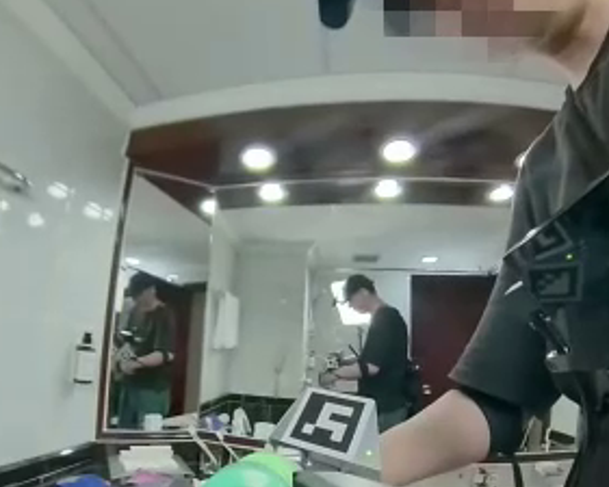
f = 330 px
Input: What's the range from the camera to point (105,115)? (in inches) Format: JSON
Output: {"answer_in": 41.0}
Input: What's the range from the camera to point (337,280)? (in inches) Format: JSON
Output: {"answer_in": 107.9}
Input: What's the range from the camera to point (232,345)? (in inches) Format: JSON
Output: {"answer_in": 90.3}
Input: What's the range from the camera to point (378,373)? (in inches) Format: JSON
Output: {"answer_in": 84.6}
Input: What's the range from the camera to point (161,89)? (in inches) Format: JSON
Output: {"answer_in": 43.2}
Input: What's the range from the camera to point (98,252)? (in inches) Format: JSON
Output: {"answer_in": 38.7}
Input: Give me the range from the camera to point (111,420). (in inches) Format: JSON
Output: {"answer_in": 35.8}
